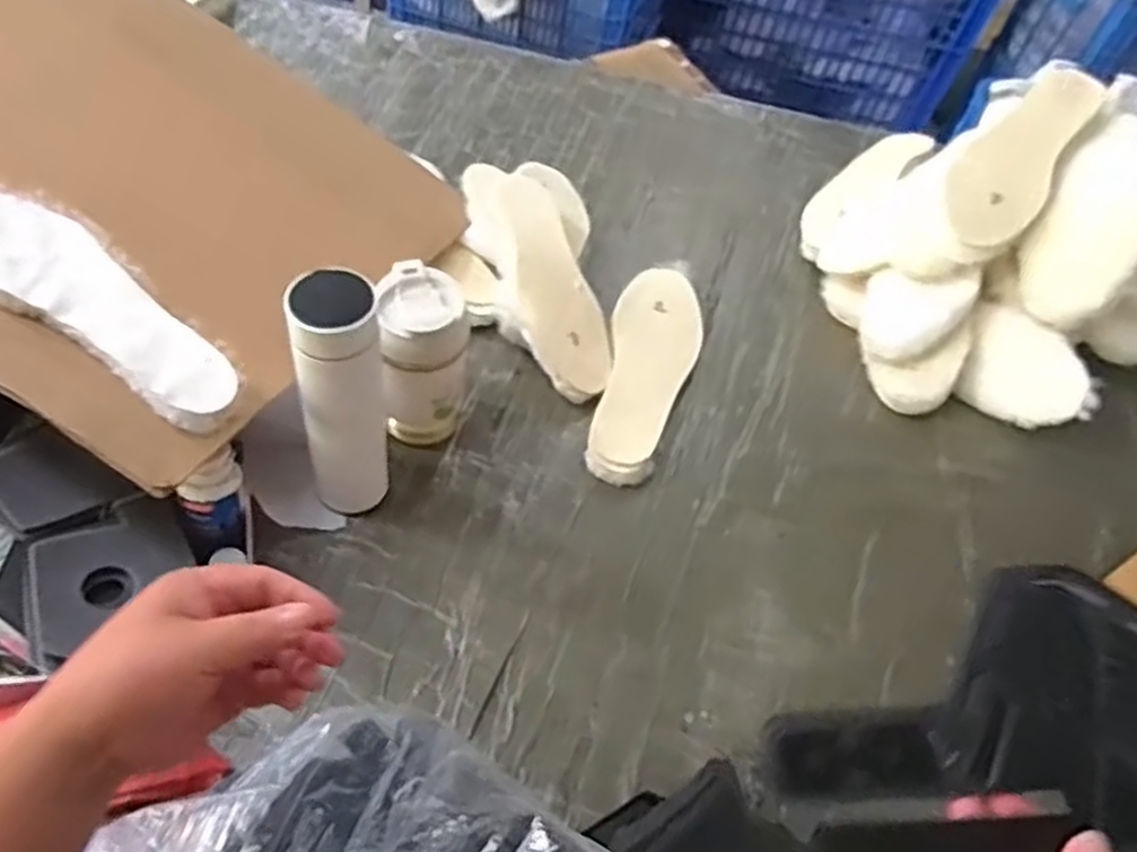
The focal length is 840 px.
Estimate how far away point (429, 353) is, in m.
0.72
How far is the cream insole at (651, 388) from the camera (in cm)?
84.3
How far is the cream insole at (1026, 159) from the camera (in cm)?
82.3
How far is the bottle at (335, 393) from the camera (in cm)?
67.3
